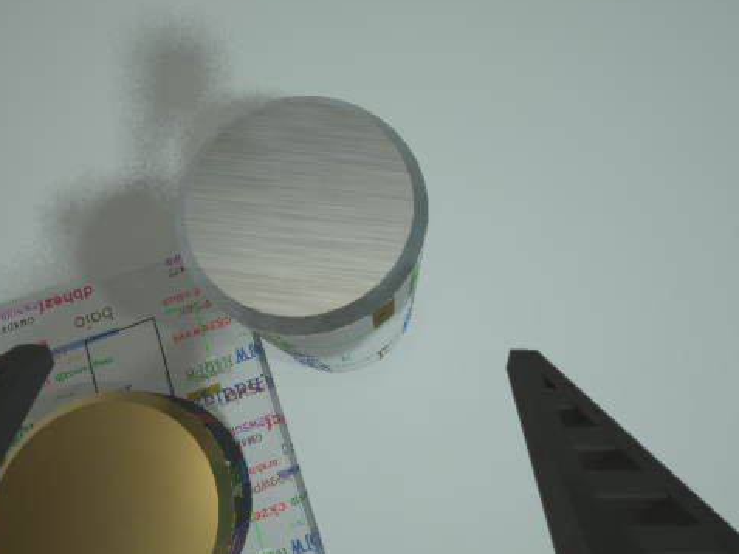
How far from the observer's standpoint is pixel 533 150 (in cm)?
28.0

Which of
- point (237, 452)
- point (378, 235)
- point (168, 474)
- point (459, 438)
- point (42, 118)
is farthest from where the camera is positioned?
point (42, 118)

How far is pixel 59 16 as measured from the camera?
308mm

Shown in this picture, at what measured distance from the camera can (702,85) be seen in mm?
285

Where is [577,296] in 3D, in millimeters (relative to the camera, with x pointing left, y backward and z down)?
(-94, -262, 9)

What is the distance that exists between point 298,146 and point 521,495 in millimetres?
176

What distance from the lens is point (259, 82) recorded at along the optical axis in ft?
0.965

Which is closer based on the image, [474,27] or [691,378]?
[691,378]

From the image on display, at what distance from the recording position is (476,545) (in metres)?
0.239

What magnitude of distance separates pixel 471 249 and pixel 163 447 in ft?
0.505

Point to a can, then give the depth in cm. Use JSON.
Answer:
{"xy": [307, 228], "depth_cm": 14.6}

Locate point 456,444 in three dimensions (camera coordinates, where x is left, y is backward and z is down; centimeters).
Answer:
(-3.7, -24.9, 7.2)

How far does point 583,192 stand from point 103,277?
22.9cm

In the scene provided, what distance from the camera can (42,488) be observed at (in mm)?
198

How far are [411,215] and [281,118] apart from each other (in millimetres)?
44

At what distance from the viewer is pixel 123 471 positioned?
0.650 ft

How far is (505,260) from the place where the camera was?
10.53 inches

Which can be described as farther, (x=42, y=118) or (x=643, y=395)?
(x=42, y=118)
